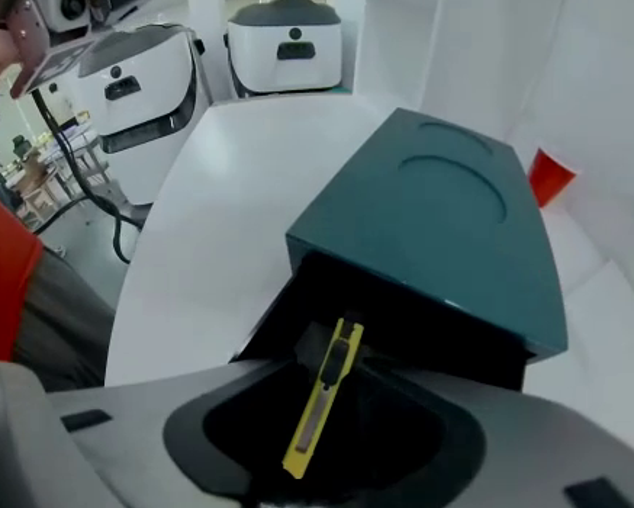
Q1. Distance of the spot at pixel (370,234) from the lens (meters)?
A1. 0.102 m

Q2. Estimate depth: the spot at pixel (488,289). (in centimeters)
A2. 8.1 cm

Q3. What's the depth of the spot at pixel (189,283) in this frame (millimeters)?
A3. 163 mm

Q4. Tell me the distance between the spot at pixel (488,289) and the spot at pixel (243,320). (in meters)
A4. 0.146 m

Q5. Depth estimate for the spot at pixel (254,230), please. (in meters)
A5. 0.195 m

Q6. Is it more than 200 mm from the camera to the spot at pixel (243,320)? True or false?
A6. false

